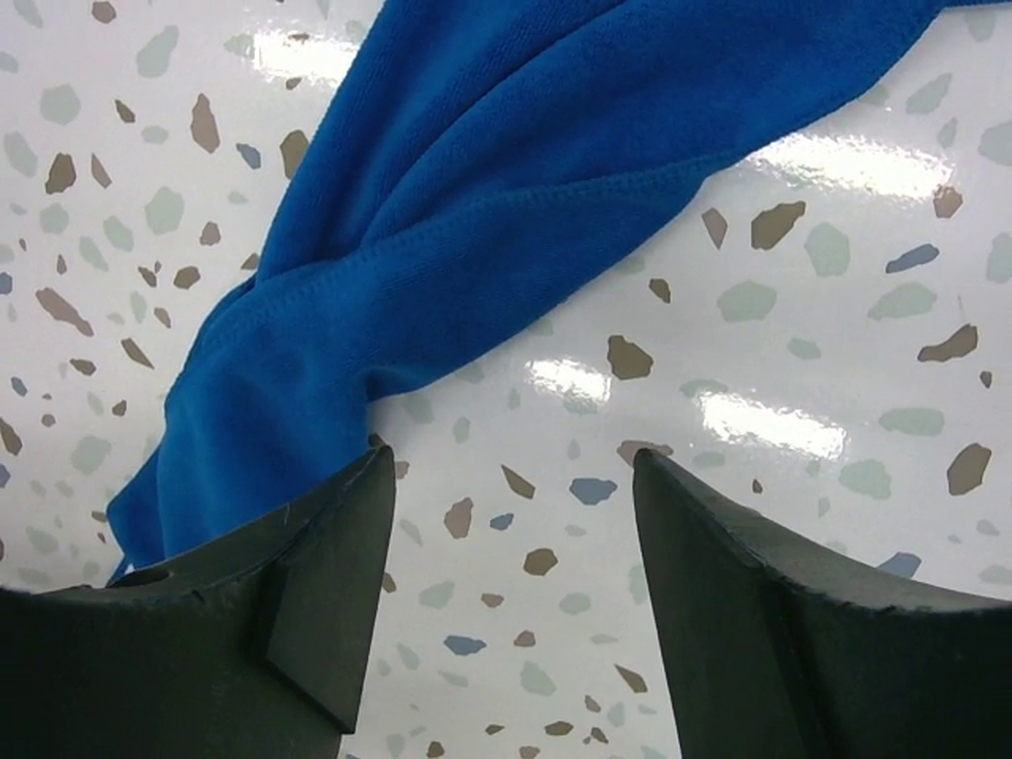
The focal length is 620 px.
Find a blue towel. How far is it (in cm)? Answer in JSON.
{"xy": [503, 146], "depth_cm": 20.6}
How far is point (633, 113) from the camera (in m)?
0.203
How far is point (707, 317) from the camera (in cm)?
22.5
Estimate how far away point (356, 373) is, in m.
0.219
